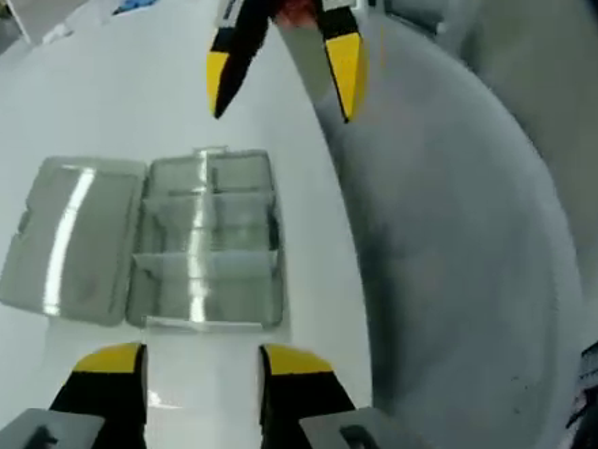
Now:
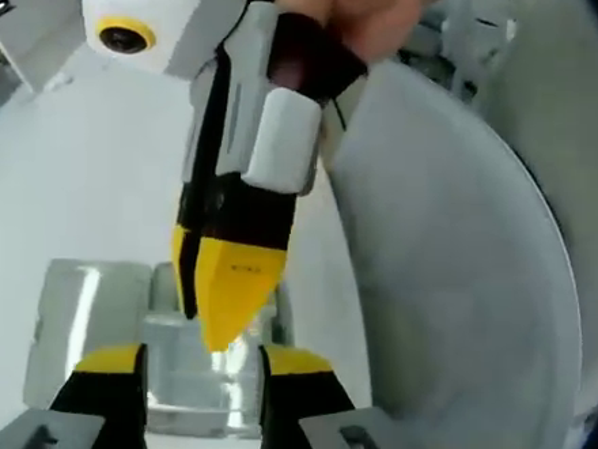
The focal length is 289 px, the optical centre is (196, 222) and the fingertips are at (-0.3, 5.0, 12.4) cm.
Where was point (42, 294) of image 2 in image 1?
[32, 188]
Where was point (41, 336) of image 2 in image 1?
[26, 228]
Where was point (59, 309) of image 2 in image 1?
[48, 202]
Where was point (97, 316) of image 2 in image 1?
[88, 208]
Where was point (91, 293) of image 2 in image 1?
[84, 188]
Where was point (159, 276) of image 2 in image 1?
[155, 172]
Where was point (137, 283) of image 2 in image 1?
[132, 179]
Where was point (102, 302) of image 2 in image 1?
[94, 197]
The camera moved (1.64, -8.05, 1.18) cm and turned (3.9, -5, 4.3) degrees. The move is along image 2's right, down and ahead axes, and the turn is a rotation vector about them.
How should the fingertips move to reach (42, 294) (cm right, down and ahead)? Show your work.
Match in image 1: (32, 188)
Lens distortion: too large to triangulate
Estimated depth ≈ 26.7 cm
Right of the camera ≈ -16.2 cm
Down from the camera ≈ 7.6 cm
From the fingertips = (right, down, depth) − fingertips = (-16.2, 7.6, 26.7) − (-0.3, 5.0, 12.4) = (-15.9, 2.6, 14.3) cm
Between the fingers? no
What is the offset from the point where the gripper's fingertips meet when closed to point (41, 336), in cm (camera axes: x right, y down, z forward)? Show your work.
Match in image 1: (26, 228)
Lens distortion: too large to triangulate
Estimated depth ≈ 24.4 cm
Right of the camera ≈ -15.6 cm
Down from the camera ≈ 11.5 cm
From the fingertips = (right, down, depth) − fingertips = (-15.6, 11.5, 24.4) − (-0.3, 5.0, 12.4) = (-15.3, 6.5, 12.0) cm
Between the fingers? no
